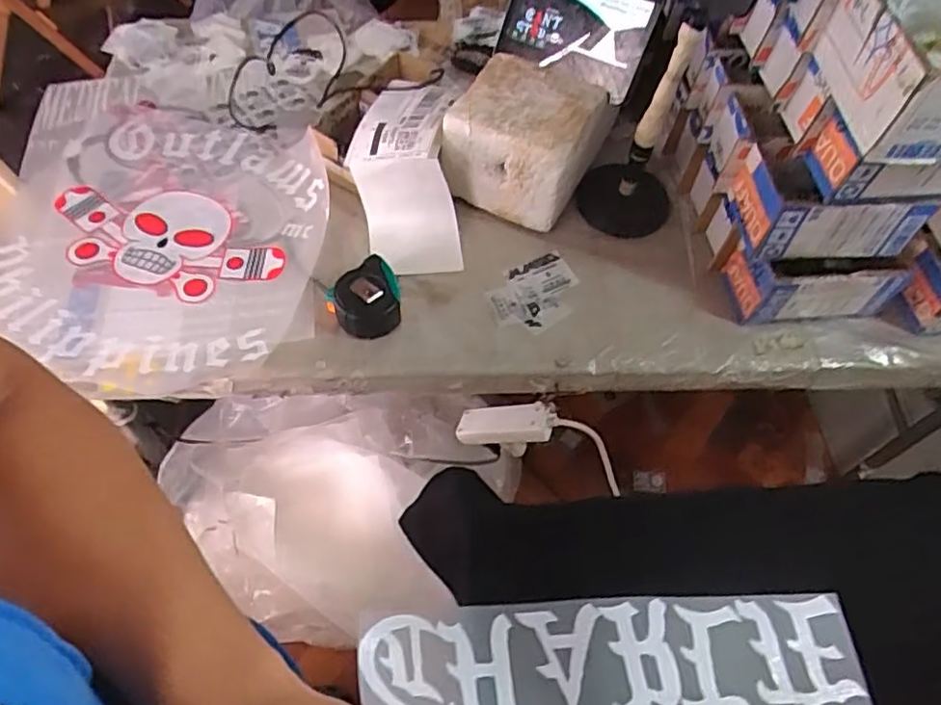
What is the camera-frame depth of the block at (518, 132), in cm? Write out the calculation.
Opposite edges: (556, 68), (484, 211)
Physical span parallel to the image plane ~ 18.4 cm
Span in pixels = sqrt((556 - 484)**2 + (211 - 68)**2) = 160 px
Focal length ~ 660 px
Depth = focal length * physical span / span in pixels = 660 * 18.4 / 160 = 75.9 cm
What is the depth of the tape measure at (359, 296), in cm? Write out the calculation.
Opposite edges: (346, 271), (390, 333)
Physical span parallel to the image plane ~ 7.7 cm
Span in pixels = sqrt((390 - 346)**2 + (333 - 271)**2) = 76 px
Depth = focal length * physical span / span in pixels = 660 * 7.7 / 76 = 66.9 cm
